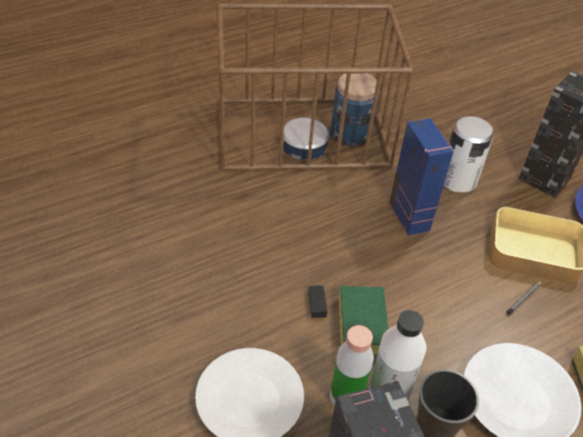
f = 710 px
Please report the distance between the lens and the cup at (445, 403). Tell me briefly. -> Maybe 92.7 cm.
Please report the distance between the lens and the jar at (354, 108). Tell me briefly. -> Maybe 122.8 cm.
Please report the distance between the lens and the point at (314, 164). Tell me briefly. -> Maybe 124.2 cm.
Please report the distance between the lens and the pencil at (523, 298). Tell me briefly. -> Maybe 106.8 cm.
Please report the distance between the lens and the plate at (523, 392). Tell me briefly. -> Maybe 96.0 cm.
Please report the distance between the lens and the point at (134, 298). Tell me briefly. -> Maybe 103.6 cm.
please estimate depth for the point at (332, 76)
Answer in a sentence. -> I'd say 144.5 cm.
